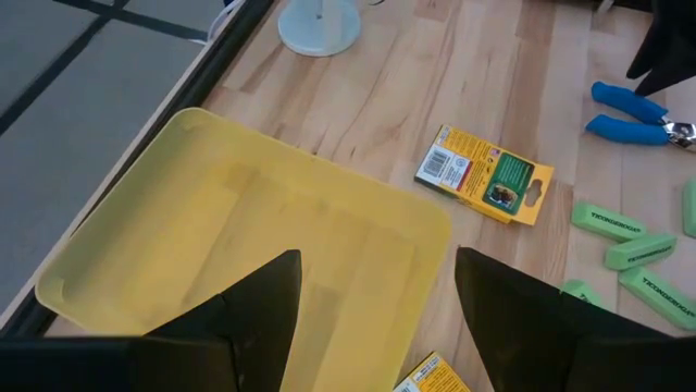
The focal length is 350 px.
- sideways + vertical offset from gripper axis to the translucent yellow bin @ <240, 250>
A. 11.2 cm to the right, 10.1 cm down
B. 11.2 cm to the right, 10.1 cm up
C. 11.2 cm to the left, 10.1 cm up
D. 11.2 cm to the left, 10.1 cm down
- D
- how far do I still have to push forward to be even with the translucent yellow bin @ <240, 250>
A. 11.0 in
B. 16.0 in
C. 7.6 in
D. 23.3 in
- C
